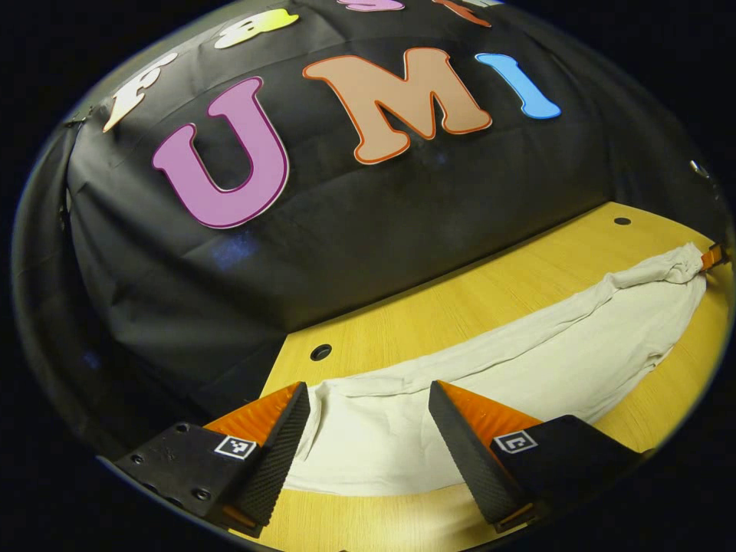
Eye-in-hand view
- I wonder if point (178,365) is further away from the camera than point (398,439). Format: JSON
- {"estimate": true}
- between point (533,358) and point (550,392) which is further from camera
Format: JSON
- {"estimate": "point (533,358)"}
- Is point (478,414) nearer to the point the photo was taken from than point (354,462)? Format: JSON
- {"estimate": true}
- Is the camera more than 20 cm away from point (336,330)? Format: JSON
- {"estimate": true}
